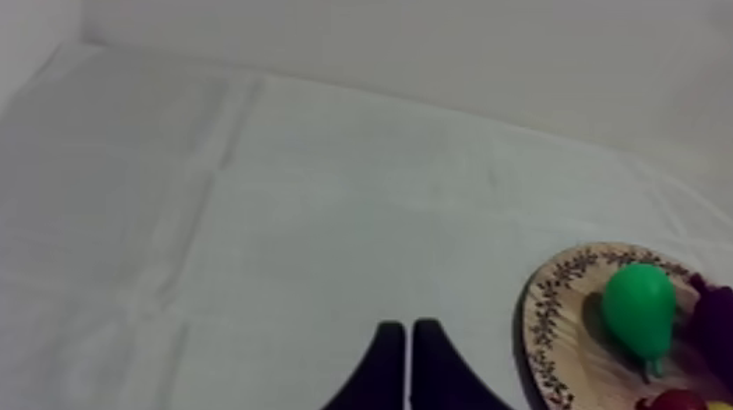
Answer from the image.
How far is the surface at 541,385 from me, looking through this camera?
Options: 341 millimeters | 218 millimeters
341 millimeters
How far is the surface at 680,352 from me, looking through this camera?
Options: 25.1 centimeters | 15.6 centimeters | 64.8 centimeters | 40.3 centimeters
40.3 centimeters
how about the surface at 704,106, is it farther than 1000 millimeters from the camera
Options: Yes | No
No
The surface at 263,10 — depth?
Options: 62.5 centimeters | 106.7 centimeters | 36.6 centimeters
62.5 centimeters
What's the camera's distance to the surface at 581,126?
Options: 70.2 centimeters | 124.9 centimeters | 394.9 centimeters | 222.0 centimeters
70.2 centimeters
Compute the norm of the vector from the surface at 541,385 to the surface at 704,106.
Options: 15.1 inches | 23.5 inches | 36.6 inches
23.5 inches
